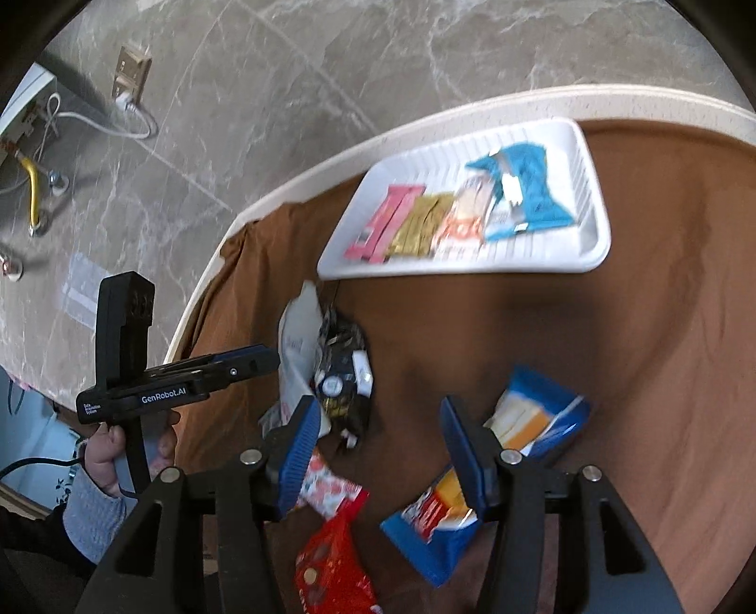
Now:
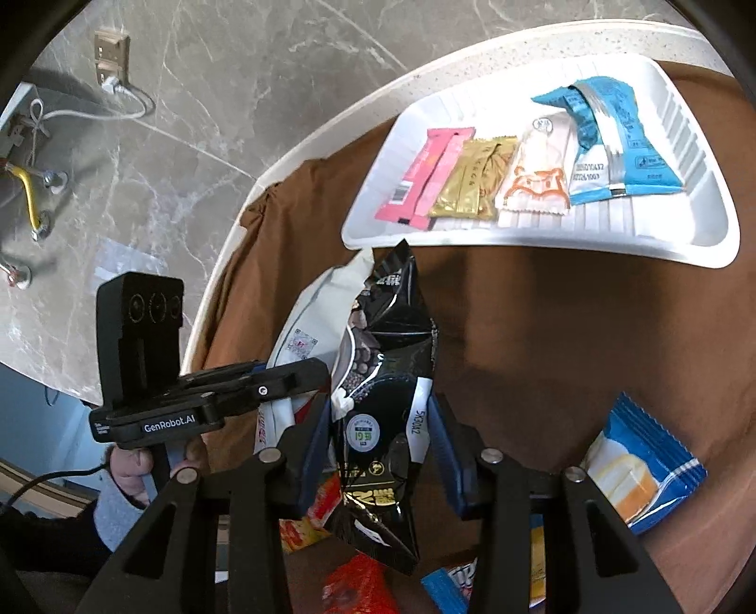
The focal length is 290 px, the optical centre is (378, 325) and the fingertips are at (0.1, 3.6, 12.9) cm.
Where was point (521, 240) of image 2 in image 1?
[447, 269]
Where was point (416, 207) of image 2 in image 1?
[375, 247]
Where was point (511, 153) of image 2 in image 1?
[447, 206]
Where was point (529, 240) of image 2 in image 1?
[453, 269]
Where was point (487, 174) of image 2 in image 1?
[428, 223]
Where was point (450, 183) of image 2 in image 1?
[401, 229]
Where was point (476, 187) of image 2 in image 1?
[418, 232]
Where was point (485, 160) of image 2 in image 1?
[428, 212]
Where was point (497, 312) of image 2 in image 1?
[428, 319]
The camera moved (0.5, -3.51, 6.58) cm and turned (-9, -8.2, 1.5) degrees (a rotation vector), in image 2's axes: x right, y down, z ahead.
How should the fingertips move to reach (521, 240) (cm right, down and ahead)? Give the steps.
Same point in image 1: (447, 269)
Lens distortion: too large to triangulate
Depth: about 13.1 cm
Right of the camera: about 7.3 cm
Down from the camera: about -4.3 cm
Offset = (right, down, depth) - fingertips = (7.3, -4.3, 13.1) - (0.1, 3.6, 12.9) = (7.2, -7.9, 0.2) cm
Between the fingers? no
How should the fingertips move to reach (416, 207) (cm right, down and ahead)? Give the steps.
Same point in image 1: (375, 247)
Lens distortion: too large to triangulate
Depth: about 21.0 cm
Right of the camera: about 2.9 cm
Down from the camera: about -9.2 cm
Offset = (right, down, depth) - fingertips = (2.9, -9.2, 21.0) - (0.1, 3.6, 12.9) = (2.8, -12.8, 8.1) cm
Between the fingers? no
